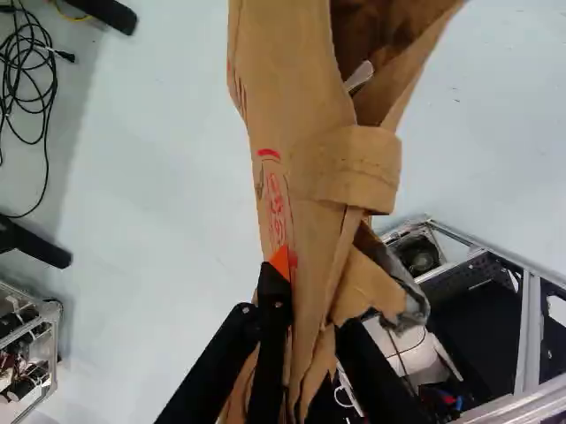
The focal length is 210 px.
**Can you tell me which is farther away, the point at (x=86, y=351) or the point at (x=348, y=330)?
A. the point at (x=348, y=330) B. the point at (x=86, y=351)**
B.

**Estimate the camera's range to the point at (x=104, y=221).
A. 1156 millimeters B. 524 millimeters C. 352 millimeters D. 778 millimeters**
D.

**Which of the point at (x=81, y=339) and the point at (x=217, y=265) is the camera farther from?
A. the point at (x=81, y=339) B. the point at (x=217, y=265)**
A.

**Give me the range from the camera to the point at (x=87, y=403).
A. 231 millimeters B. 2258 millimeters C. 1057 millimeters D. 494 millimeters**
C.

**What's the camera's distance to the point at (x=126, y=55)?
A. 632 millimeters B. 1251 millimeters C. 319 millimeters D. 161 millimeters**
A.

